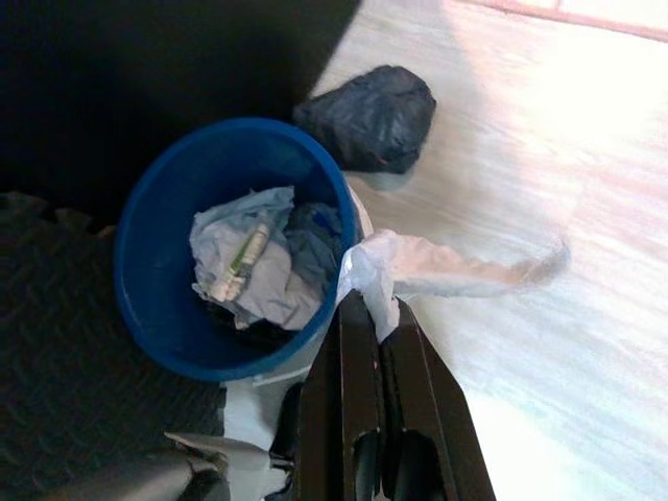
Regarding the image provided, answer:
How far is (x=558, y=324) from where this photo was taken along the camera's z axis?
0.636m

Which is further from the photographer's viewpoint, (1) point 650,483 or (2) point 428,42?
(2) point 428,42

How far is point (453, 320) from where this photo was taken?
0.678m

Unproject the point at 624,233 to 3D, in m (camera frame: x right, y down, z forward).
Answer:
(0.449, -0.017, 0.649)

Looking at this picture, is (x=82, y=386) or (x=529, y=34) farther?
(x=529, y=34)

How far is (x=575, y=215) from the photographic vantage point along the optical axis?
676 millimetres

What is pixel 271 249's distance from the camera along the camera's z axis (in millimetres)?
623

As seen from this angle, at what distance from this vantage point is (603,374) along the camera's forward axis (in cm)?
60.5

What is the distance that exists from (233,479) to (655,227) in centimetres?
68.3

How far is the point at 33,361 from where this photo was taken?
0.451 meters

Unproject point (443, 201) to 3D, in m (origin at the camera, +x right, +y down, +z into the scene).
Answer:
(0.193, -0.075, 0.742)

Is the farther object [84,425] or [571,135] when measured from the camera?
[571,135]

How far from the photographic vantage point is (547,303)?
0.649 meters

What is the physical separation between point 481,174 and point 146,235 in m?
0.547

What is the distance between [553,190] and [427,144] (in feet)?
0.757

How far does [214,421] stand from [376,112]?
608 mm

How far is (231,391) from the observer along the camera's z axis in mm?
765

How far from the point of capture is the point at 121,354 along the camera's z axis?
55.6 centimetres

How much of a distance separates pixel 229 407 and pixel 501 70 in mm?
793

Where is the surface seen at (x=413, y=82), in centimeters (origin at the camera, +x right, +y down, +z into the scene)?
(14.7, -29.4, 77.0)

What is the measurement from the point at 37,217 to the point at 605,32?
92.2 cm
